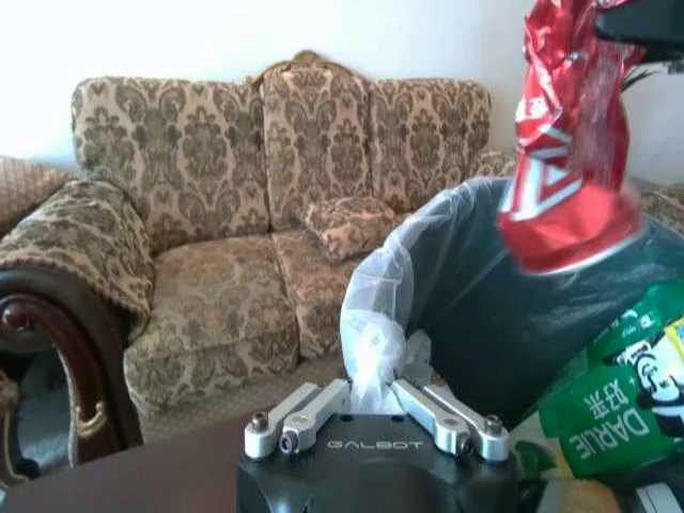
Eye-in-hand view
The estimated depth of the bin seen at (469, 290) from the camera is 281 millimeters.
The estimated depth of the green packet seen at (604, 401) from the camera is 241 millimeters.
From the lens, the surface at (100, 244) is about 1110 millimeters away.
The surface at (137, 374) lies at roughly 1025 millimeters from the camera.
